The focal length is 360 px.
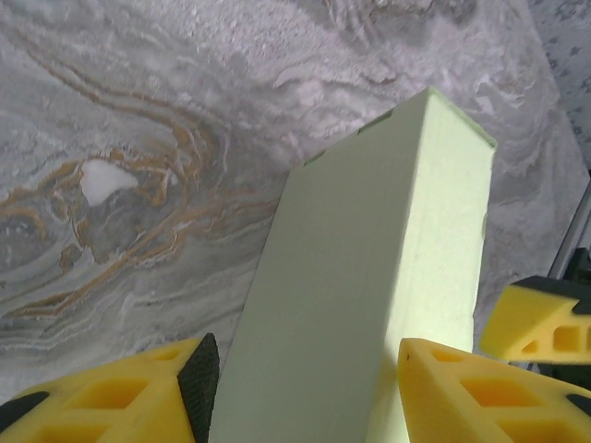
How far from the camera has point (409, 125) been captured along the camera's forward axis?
126mm

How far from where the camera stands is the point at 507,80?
1.341 ft

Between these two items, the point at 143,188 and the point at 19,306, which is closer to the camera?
the point at 19,306

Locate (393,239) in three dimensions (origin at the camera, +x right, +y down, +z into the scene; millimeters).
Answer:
(28, 5, 108)

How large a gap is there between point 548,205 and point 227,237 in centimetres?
41.5

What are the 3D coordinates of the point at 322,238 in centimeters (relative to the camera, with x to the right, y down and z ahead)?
(0.9, 0.7, 14.4)

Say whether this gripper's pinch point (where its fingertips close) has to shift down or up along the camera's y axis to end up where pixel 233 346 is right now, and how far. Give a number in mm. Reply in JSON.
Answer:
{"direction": "down", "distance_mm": 24}

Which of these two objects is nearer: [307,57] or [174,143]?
[174,143]

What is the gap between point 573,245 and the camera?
1.497 ft

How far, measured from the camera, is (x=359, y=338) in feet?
0.336

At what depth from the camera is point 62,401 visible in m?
0.060

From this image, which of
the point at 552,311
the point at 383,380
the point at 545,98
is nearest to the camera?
the point at 383,380

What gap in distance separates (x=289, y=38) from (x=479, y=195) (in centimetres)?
15.8

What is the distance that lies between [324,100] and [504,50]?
312 mm

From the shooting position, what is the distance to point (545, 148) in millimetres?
448

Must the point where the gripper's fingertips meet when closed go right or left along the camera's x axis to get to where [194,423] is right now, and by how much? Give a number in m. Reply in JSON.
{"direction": "left", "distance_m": 0.024}

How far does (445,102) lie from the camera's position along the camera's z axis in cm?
12.7

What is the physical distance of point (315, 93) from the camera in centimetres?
23.0

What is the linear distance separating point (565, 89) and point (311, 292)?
25.15 inches

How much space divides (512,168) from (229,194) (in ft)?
1.091

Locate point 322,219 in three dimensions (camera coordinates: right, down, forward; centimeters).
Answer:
(0.9, -0.1, 15.1)

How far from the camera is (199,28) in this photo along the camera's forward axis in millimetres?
188

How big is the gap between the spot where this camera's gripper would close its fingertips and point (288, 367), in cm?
3.7

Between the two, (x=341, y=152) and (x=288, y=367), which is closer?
(x=288, y=367)

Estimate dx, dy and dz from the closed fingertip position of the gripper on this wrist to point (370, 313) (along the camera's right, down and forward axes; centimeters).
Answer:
(1.9, -0.9, 1.0)

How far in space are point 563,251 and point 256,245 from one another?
425 mm

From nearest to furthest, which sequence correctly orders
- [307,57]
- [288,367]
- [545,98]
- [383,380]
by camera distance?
[383,380] < [288,367] < [307,57] < [545,98]
